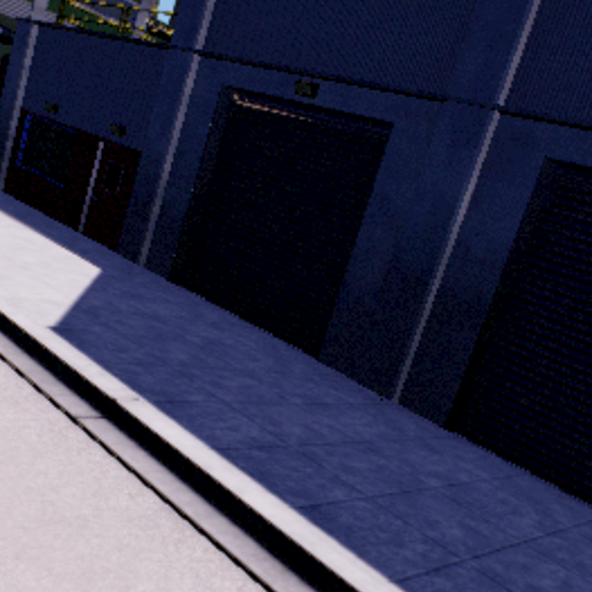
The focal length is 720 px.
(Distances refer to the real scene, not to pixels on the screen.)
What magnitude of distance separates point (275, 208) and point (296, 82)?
2.45m

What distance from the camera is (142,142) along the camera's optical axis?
18.1 meters

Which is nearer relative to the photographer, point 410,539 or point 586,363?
point 410,539

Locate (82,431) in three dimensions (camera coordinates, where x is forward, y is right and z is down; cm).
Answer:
(759, -220, 144)

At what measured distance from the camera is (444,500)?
793cm

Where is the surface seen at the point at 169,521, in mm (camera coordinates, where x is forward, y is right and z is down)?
(6216, -1081, 1987)

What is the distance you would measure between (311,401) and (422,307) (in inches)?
104

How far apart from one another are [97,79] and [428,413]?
1328 centimetres

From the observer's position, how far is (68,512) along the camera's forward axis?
5889mm

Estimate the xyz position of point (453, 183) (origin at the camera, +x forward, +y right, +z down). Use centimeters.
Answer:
(1155, 255, -174)

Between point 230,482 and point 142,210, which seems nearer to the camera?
point 230,482

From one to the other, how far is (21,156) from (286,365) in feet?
46.5

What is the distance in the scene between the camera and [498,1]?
11.4m

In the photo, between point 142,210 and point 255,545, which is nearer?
point 255,545

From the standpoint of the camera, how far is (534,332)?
35.5 ft

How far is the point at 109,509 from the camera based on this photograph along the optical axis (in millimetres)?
6115

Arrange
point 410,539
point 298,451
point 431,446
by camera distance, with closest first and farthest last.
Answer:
point 410,539 < point 298,451 < point 431,446

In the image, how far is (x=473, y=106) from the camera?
37.6ft

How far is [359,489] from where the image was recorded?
7.51 metres

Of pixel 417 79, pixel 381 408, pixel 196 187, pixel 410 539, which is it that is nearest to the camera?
pixel 410 539

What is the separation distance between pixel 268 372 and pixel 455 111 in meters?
5.11

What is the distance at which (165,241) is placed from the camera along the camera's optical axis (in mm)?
17036

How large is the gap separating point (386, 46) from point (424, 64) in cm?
99
